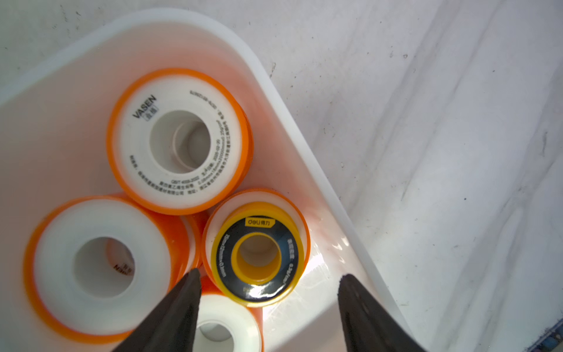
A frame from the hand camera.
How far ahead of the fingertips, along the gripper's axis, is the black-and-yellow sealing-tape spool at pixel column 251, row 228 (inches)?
1.1 inches
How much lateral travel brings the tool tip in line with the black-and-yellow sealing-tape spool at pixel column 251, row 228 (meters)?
Left by 0.015 meters
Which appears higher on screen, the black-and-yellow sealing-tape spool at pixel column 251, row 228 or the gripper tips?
The black-and-yellow sealing-tape spool at pixel column 251, row 228
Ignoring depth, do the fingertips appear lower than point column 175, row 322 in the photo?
No
